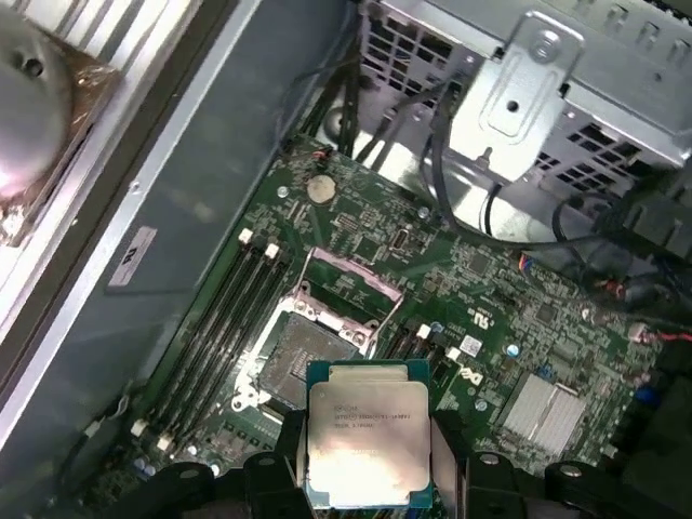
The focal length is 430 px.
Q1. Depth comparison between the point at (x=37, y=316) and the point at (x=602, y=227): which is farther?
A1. The point at (x=602, y=227).

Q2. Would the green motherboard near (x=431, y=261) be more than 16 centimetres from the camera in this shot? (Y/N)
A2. Y

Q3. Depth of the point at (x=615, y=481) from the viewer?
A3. Its depth is about 10.2 centimetres.

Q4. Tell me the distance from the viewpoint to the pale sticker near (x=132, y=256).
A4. Roughly 19.4 centimetres.

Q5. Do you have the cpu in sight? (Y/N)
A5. Y

